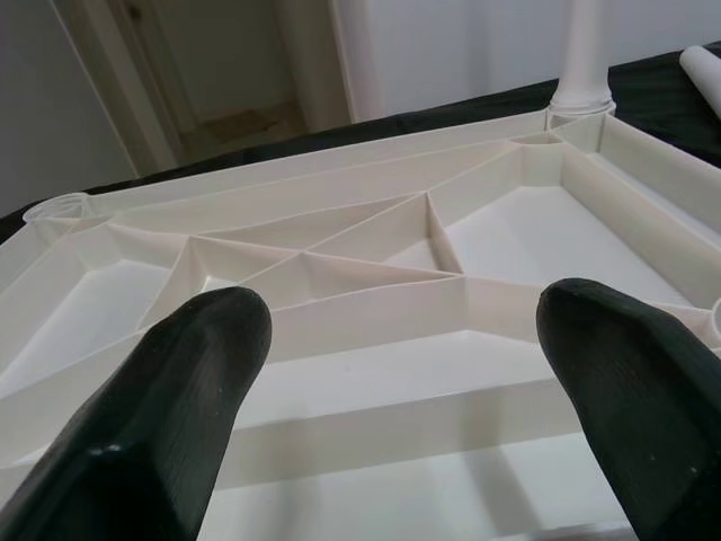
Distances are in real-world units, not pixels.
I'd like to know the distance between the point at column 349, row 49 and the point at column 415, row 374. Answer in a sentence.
I'd say 59.6 cm.

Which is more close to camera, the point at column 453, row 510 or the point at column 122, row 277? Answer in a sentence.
The point at column 453, row 510 is nearer the lens.

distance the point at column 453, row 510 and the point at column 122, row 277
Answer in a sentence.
It comes to 27.3 cm.

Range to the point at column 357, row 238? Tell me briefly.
About 26.9 cm.

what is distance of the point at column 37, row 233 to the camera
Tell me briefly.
35.5 cm from the camera.

